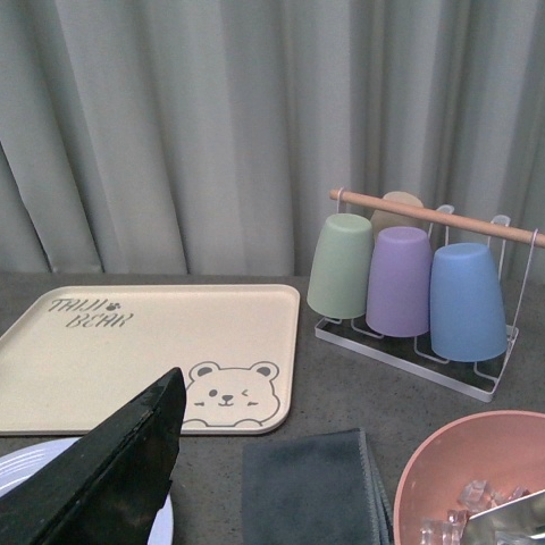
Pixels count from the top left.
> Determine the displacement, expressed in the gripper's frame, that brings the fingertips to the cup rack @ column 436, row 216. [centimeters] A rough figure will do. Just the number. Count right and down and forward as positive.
11, 12, 39
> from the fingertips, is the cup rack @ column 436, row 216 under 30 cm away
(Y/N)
N.
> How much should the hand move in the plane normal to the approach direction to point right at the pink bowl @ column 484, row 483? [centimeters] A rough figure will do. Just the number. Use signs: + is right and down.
12, 25
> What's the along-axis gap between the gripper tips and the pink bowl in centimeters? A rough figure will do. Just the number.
15
